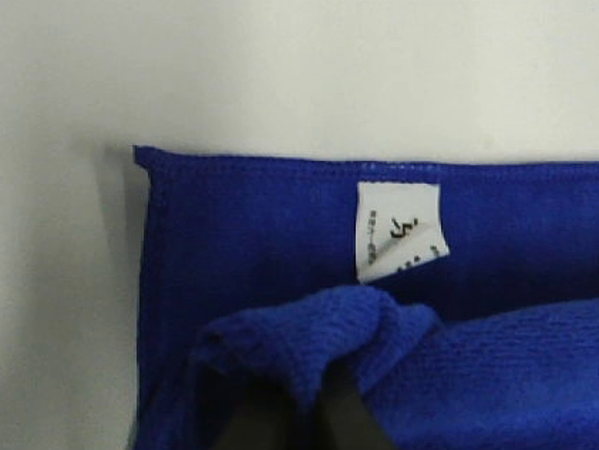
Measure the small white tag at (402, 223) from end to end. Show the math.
Real size: about 2.4 cm
Opposite edges: (402, 182), (402, 269)
Size in the image = 269 - 182 = 87 px
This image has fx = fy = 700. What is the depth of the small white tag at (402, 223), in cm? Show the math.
Distance = focal length * real size / size in the image = 700 * 2.4 / 87 = 19.3 cm
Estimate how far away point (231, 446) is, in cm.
8.9
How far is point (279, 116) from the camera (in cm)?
18.4
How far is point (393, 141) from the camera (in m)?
0.197
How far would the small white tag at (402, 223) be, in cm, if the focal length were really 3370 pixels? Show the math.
Distance = focal length * real size / size in the image = 3370 * 2.4 / 87 = 93.0 cm
